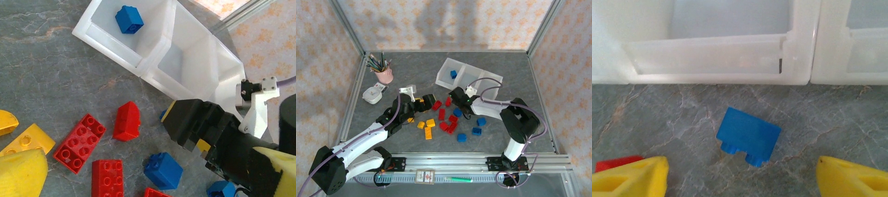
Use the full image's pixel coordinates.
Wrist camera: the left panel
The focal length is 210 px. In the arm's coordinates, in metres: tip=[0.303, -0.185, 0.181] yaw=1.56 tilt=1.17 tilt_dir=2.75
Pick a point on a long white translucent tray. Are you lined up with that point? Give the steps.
Long white translucent tray: pixel (111, 43)
Where the gripper would land, going straight down: (36, 188)
Error right in the image ≈ 0.041 m
Error up in the image ≈ 0.188 m
Image right, in the arm's axes = (cos(yaw), sin(yaw)) = (cos(1.56), sin(1.56)) = (0.011, 1.000)
Image up, in the arm's axes = (-sin(yaw), cos(yaw)) = (-1.000, 0.011)
Move = error right × image right + error up × image up = 0.041 × (0.011, 1.000) + 0.188 × (-1.000, 0.011) = (-0.188, 0.043) m
Goal = tip + move = (0.303, -0.185) + (-0.188, 0.043) = (0.115, -0.142) m
Length of the move = √((-0.188)² + 0.043²) = 0.193 m
Lined up (within 0.02 m)? 0.193 ≥ 0.02, so no
